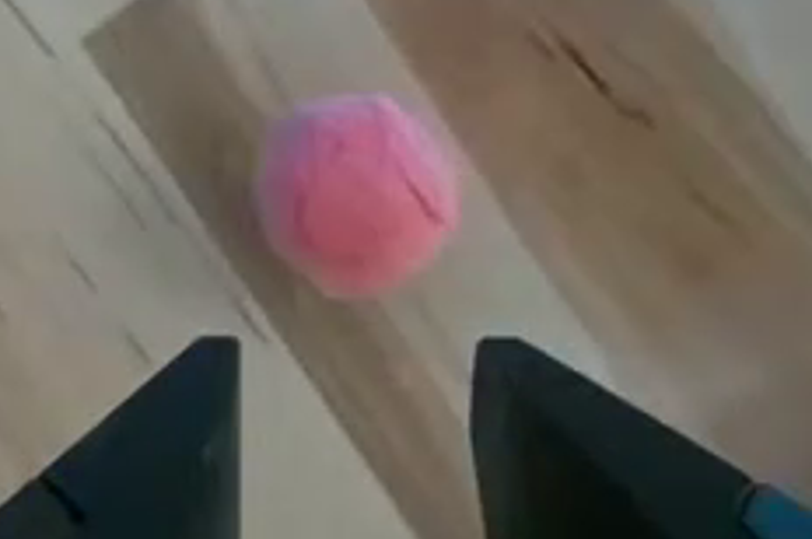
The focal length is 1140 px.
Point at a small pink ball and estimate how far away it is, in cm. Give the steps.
Location: (351, 190)
Edges: (358, 92), (358, 299)
Apparent size = 299 - 92 = 207 px
True size ≈ 3.3 cm
Distance = focal length * true size / apparent size = 1140 * 3.3 / 207 = 18.2 cm
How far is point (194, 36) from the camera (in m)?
0.190
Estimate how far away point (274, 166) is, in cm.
18.1
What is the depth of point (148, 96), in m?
0.194
